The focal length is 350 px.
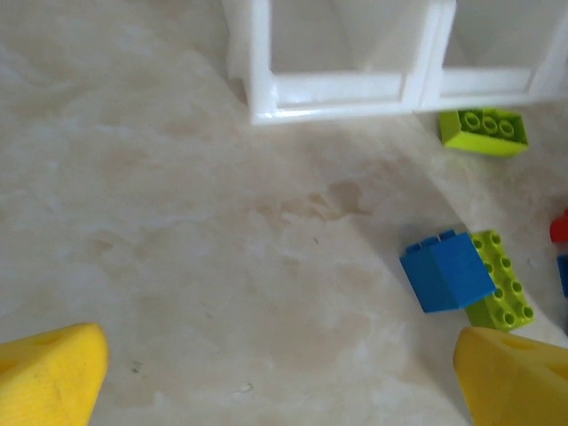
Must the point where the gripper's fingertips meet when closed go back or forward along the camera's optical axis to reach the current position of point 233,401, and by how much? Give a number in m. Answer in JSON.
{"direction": "forward", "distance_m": 0.086}

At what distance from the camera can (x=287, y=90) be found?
8.32 inches

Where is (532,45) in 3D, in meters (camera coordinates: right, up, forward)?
(0.198, 0.132, 0.269)

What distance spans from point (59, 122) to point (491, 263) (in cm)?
28.6

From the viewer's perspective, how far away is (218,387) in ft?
0.592

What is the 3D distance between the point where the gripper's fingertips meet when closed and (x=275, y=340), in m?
0.108

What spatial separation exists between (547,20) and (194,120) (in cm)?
27.0

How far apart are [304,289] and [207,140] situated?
0.114m

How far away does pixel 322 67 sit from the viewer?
272 mm

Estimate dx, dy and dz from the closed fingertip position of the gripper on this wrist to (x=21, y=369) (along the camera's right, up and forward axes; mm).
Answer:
(-50, 5, -27)

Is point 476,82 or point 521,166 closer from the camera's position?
point 476,82

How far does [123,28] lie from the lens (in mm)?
241

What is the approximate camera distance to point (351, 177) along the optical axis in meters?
0.246

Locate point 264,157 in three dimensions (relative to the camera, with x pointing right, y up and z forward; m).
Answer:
(-0.009, 0.039, 0.234)

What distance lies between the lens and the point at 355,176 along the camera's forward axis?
0.247 meters

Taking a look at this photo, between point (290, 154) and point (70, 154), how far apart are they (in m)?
0.135

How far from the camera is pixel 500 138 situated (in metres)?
0.272

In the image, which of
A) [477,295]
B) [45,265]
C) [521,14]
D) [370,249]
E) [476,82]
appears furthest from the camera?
[521,14]

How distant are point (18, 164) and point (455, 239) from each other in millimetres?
259

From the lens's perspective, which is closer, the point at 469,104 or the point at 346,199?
the point at 346,199

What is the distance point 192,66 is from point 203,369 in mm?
197

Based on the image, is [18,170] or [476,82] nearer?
[18,170]

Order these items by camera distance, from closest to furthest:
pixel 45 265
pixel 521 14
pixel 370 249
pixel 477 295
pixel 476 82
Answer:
pixel 45 265
pixel 477 295
pixel 370 249
pixel 476 82
pixel 521 14

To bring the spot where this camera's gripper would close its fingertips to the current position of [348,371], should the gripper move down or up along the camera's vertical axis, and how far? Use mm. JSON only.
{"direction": "down", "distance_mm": 55}

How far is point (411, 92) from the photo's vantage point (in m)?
0.235

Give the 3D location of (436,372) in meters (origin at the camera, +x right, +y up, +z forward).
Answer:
(0.097, -0.096, 0.212)

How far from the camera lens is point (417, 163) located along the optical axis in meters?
0.265
